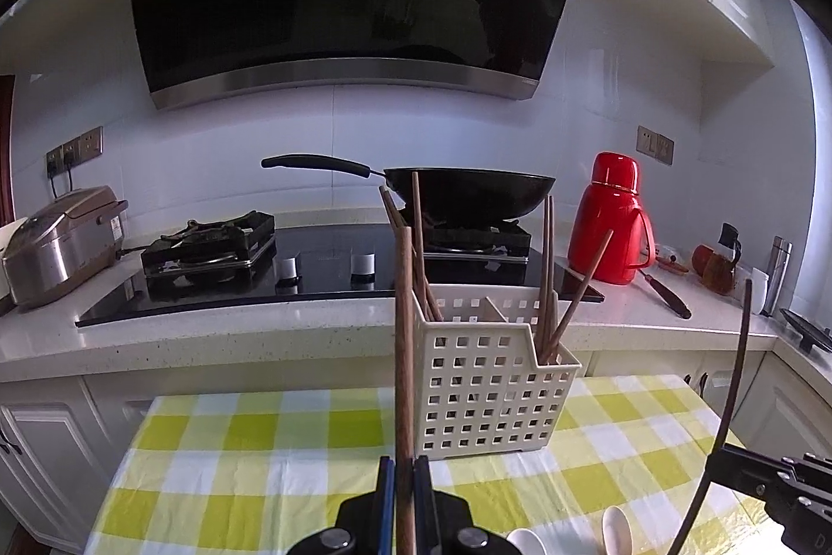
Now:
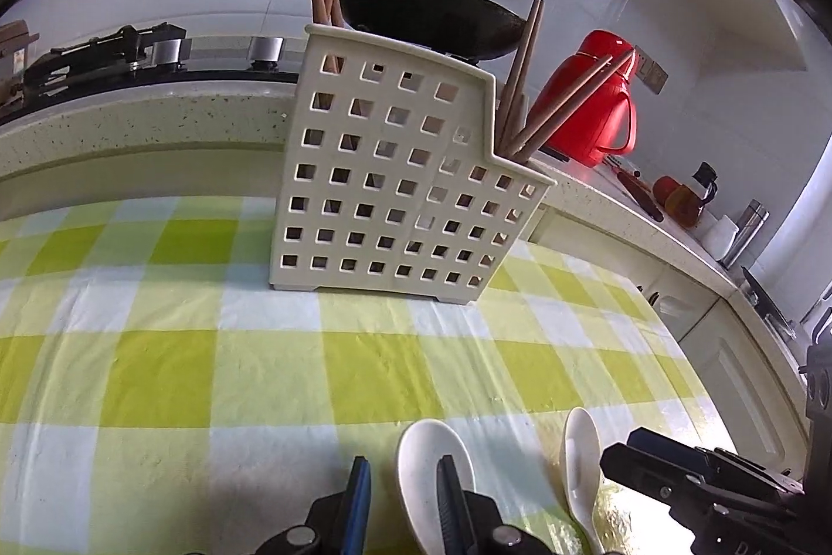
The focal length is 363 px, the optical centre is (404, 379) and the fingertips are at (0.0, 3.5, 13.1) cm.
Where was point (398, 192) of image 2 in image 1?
[488, 400]
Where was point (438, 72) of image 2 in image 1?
[498, 332]
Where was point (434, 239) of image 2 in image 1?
[512, 419]
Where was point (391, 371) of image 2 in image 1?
[497, 504]
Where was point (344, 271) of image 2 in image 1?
[461, 446]
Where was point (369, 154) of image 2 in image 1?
[468, 384]
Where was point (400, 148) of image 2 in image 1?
[484, 377]
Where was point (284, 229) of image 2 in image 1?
[424, 430]
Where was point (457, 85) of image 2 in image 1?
[509, 336]
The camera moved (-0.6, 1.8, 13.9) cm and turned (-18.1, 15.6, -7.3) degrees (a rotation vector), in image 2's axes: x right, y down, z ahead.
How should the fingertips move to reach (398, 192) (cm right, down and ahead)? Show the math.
In image 1: (488, 400)
Lens distortion: too large to triangulate
Depth ≈ 16.5 cm
Right of the camera ≈ -0.3 cm
Down from the camera ≈ -9.4 cm
Offset = (right, down, depth) − fingertips = (-0.3, -9.4, 16.5) − (0.0, 3.5, 13.1) = (-0.3, -12.9, 3.4) cm
Would closing now pinch that exact spot? no
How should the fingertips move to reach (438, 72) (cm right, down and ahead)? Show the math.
In image 1: (498, 332)
Lens distortion: too large to triangulate
Depth ≈ 11.2 cm
Right of the camera ≈ 1.5 cm
Down from the camera ≈ -13.0 cm
Offset = (right, down, depth) − fingertips = (1.5, -13.0, 11.2) − (0.0, 3.5, 13.1) = (1.5, -16.5, -1.9) cm
Would closing now pinch that exact spot? no
